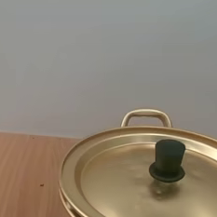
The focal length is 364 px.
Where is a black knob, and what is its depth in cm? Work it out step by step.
Pixel: (168, 160)
Endpoints: (166, 182), (168, 139)
Size in pixels = sqrt((168 - 166)^2 + (182 - 139)^2) = 43 px
Real size: about 3.5 cm
Distance = focal length * real size / size in pixels = 364 * 3.5 / 43 = 29.6 cm
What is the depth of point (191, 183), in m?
0.289
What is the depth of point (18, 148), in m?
0.468
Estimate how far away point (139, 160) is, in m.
0.322
